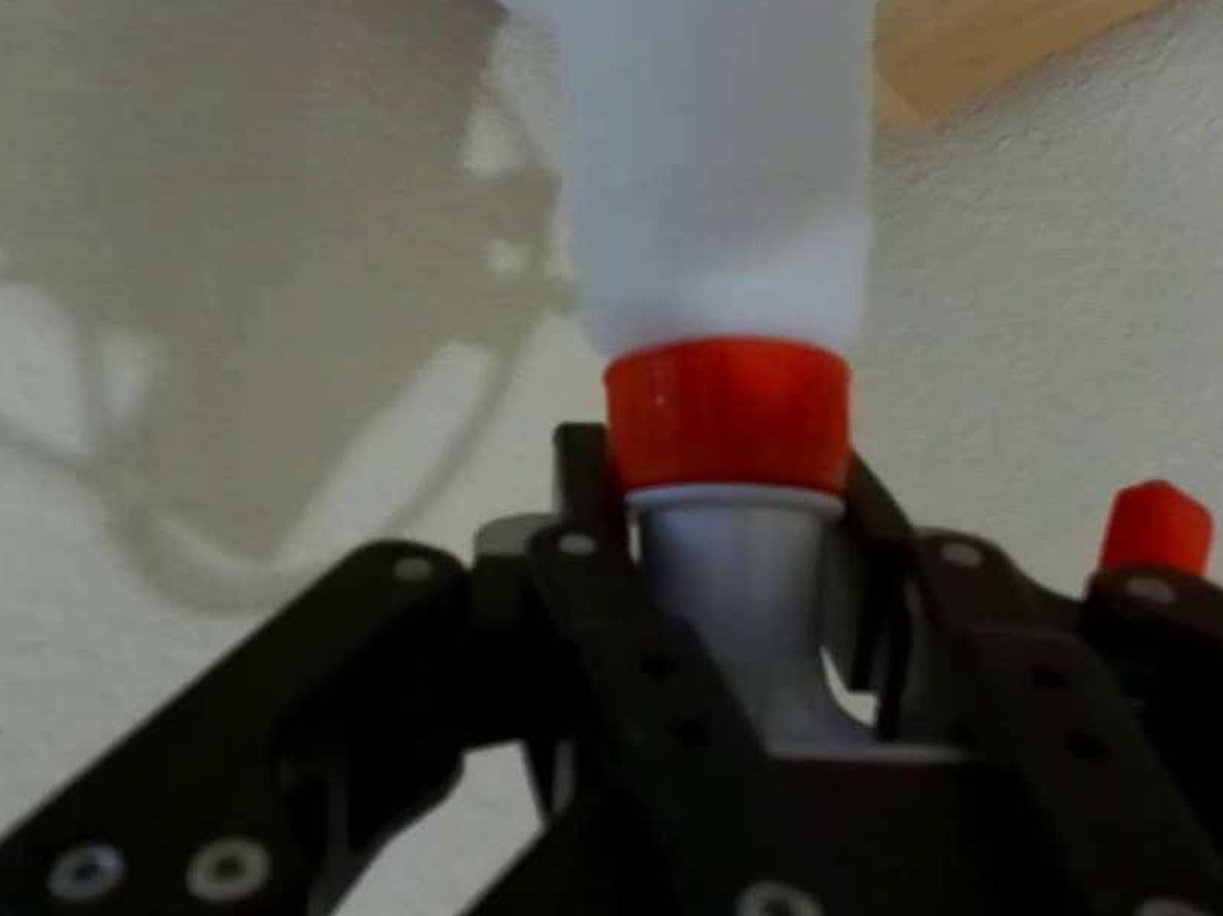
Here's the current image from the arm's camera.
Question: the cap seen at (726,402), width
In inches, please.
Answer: 0.8in

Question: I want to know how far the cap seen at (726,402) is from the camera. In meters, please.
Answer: 0.143m

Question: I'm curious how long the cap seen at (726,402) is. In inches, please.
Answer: 1.2in

